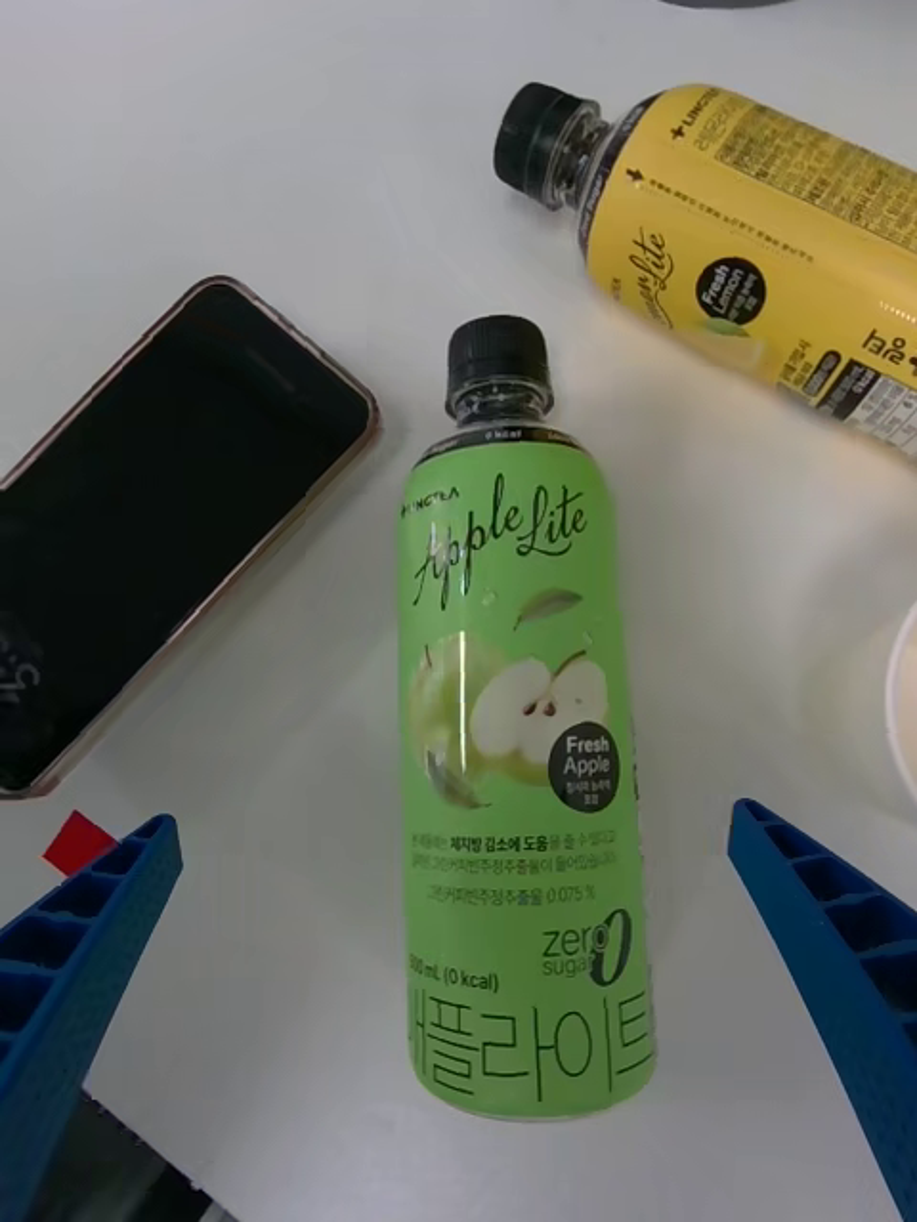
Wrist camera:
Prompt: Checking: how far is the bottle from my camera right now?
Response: About 17.6 cm.

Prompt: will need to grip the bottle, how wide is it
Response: Approximately 5.9 cm.

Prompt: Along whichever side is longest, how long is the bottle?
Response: It's 20.4 cm long.

